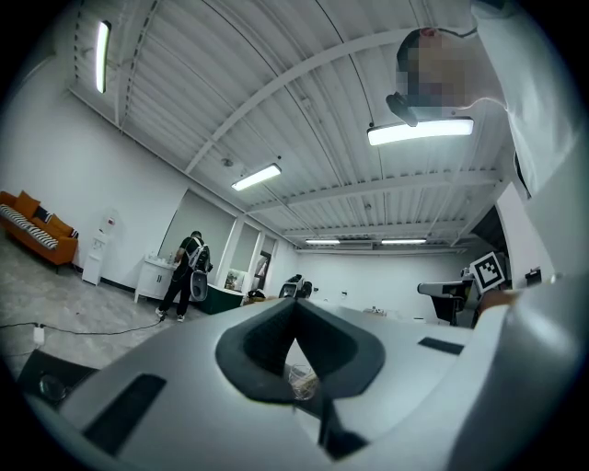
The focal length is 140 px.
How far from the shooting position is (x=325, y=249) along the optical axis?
15.648 feet

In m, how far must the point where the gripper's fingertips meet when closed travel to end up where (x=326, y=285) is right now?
4.822

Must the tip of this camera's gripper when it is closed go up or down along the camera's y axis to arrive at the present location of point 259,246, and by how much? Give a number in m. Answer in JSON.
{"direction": "down", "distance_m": 0.358}

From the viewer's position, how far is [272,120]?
1497mm

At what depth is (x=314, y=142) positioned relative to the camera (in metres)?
1.710

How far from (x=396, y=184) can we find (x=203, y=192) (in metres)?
4.065

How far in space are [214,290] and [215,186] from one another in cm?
241.0

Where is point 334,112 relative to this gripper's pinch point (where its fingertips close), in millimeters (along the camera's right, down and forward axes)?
(453, -1468, 1159)

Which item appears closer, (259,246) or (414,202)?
(414,202)

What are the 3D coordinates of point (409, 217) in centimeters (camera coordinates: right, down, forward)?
(266.3, -39.6, 268.8)

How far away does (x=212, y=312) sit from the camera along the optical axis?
2.499m

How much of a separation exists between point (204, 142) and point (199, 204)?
1.619m

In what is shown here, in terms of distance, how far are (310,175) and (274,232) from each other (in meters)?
2.960

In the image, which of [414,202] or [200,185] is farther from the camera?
[200,185]

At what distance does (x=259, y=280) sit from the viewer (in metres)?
4.633

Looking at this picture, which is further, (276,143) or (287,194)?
(287,194)

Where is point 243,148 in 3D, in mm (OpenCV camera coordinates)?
(-840, -1414, 1991)

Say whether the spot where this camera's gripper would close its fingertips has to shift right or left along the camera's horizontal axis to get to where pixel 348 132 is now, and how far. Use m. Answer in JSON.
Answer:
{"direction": "right", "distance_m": 0.669}

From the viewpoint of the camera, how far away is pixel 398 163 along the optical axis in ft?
5.360

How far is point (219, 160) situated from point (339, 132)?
2.156 metres

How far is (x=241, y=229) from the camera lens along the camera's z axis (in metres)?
3.912

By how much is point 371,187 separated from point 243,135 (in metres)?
2.182

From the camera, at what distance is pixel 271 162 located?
2194mm

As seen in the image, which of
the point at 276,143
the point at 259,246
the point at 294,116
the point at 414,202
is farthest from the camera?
the point at 259,246

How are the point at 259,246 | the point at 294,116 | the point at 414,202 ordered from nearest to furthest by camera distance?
the point at 294,116, the point at 414,202, the point at 259,246

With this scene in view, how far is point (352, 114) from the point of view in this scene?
122.9 centimetres

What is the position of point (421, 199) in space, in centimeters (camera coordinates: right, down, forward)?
(243.0, -68.2, 208.4)
